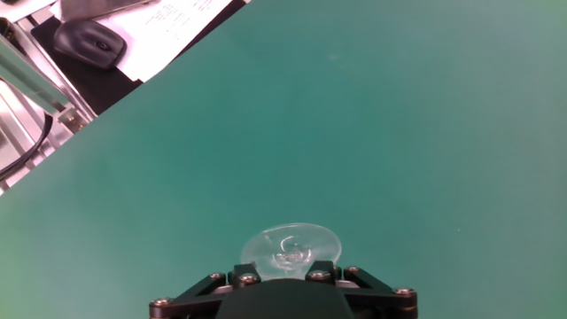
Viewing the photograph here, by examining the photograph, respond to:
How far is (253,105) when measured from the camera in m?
0.53

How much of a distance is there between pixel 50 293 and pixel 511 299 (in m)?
0.51

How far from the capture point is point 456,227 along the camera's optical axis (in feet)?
1.46

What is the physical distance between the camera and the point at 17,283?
46.9 cm

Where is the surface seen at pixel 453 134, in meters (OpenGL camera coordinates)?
(0.200, 0.037, -0.484)

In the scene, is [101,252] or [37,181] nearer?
[101,252]

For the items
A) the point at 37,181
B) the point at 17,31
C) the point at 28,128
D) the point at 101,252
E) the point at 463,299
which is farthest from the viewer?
the point at 17,31

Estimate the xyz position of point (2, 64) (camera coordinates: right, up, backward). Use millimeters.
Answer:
(-299, 106, -419)

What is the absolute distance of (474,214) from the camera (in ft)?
1.47

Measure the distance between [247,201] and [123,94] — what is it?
235 millimetres

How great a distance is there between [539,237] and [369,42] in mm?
312

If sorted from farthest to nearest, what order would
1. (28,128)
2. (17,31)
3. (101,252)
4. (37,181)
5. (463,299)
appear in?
(17,31) → (28,128) → (37,181) → (101,252) → (463,299)

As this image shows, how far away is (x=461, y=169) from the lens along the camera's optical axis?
1.532 ft

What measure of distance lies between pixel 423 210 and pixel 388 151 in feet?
0.26

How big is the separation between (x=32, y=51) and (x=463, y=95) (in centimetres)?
61.1

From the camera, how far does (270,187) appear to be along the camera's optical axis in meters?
0.48

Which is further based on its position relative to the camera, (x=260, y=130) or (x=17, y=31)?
(x=17, y=31)

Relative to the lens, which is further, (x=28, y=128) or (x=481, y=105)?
(x=28, y=128)

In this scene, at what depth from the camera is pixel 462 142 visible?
479mm

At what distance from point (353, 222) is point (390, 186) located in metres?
0.06

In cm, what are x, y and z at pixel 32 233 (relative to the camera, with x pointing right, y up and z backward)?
(-31.1, -8.3, -49.0)

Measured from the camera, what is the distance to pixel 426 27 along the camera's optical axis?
0.54 metres

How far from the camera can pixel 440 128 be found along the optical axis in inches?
19.24
